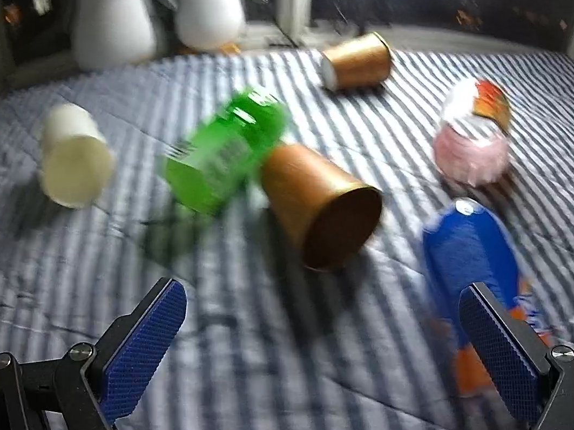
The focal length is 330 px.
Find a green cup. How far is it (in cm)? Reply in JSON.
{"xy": [227, 156], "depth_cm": 25.9}
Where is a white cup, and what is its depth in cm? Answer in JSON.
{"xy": [74, 156], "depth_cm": 23.5}
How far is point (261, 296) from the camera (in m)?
0.223
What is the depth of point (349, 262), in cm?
25.1
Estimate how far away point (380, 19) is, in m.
0.690
